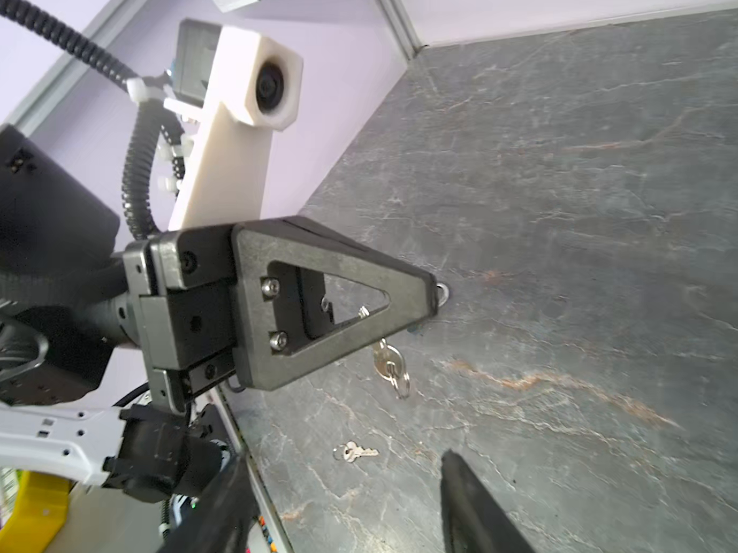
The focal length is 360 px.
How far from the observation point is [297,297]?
0.15 metres

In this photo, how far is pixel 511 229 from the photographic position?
0.42 meters

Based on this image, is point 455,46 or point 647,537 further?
point 455,46

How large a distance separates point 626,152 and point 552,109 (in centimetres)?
11.8

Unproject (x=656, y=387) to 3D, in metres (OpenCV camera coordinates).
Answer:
(0.212, 0.077, 0.285)

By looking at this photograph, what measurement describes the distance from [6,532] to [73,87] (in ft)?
2.19

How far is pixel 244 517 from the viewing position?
0.09 m

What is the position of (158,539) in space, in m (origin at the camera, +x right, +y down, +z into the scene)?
(-0.286, 0.333, 0.474)

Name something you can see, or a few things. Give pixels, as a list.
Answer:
- small silver key [390,361]

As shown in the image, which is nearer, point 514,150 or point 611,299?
point 611,299

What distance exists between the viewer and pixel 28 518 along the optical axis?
0.57 m

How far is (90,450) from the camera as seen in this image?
1.125 feet

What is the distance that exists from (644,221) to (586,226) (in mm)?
44

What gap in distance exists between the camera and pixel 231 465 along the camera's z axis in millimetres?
89

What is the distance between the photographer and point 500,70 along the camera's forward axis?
56.8cm

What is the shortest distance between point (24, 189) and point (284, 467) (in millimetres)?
379

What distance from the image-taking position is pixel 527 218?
0.41 m

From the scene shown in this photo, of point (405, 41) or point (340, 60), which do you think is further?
point (405, 41)
